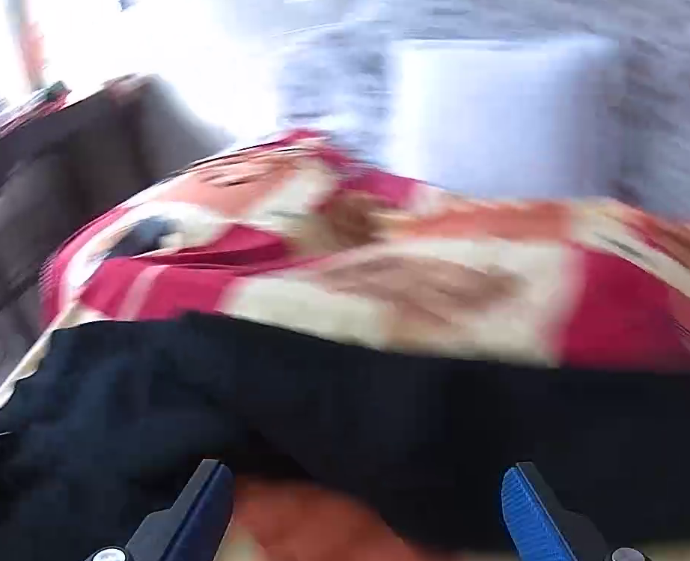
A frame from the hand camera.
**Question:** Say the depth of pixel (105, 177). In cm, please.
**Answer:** 208 cm.

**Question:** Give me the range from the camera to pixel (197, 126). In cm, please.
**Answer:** That's 168 cm.

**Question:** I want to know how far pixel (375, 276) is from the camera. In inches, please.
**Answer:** Looks like 17 in.

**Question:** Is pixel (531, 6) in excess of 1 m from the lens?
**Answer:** no

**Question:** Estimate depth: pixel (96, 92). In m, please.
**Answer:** Around 1.56 m.

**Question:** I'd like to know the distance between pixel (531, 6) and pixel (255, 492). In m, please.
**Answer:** Looks like 0.90 m.

